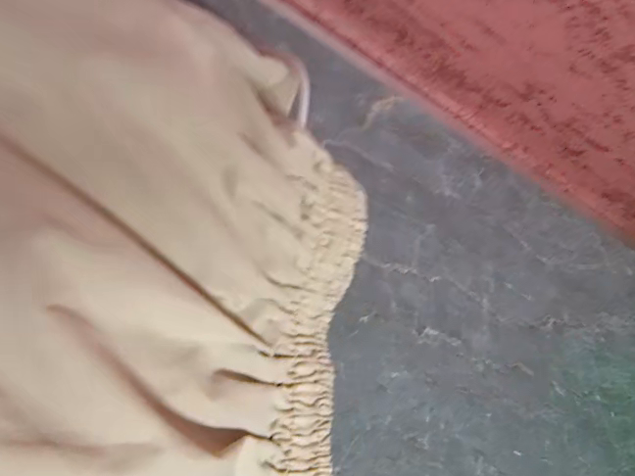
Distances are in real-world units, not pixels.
distance between point (551, 312) and point (100, 453):
40.1 centimetres
3D dist point (375, 439) to point (348, 467):
2.7 centimetres
farthest of point (100, 453) and point (257, 263):
Point (257, 263)
point (435, 349) to point (43, 258) straight line:
29.6 centimetres
viewer distance to point (551, 312):
54.0 centimetres
depth reading for point (348, 467):
39.5 centimetres
point (375, 439) depth:
41.2 centimetres
point (43, 258) depth:
23.2 centimetres
